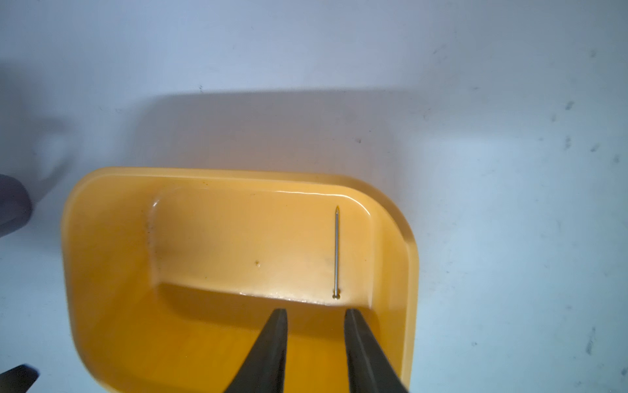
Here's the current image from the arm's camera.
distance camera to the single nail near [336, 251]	7.5 inches
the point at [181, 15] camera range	7.6 inches
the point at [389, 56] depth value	6.8 inches
